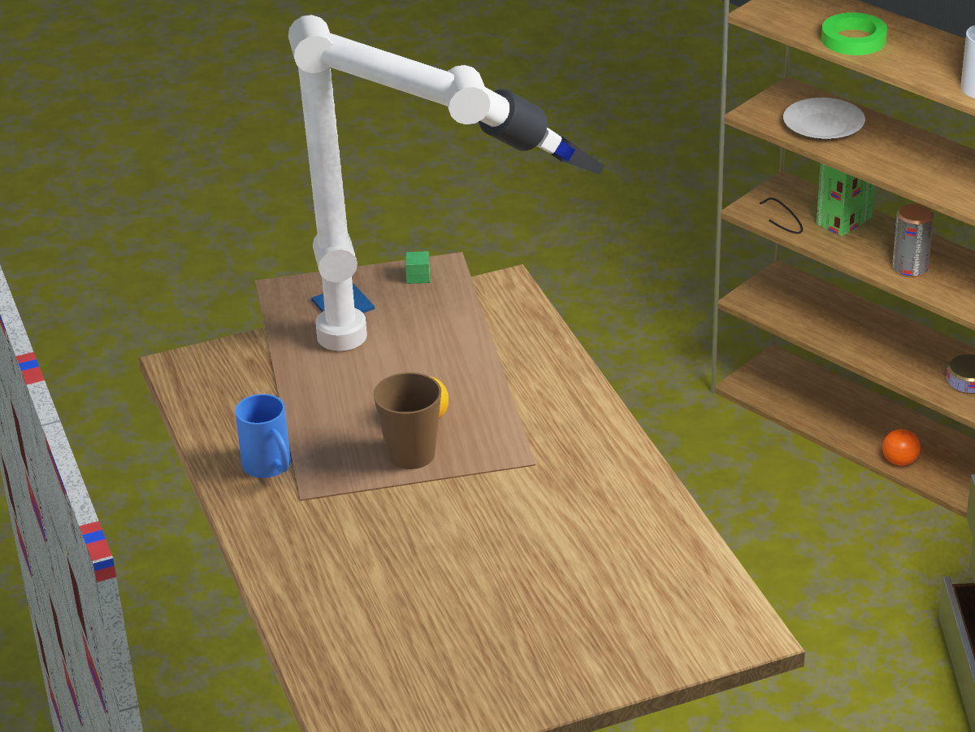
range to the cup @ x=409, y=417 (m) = 2.92
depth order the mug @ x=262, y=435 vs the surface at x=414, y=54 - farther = surface at x=414, y=54
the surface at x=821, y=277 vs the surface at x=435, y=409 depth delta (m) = 1.98
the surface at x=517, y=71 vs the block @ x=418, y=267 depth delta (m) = 2.38
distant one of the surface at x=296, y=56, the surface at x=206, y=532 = surface at x=206, y=532
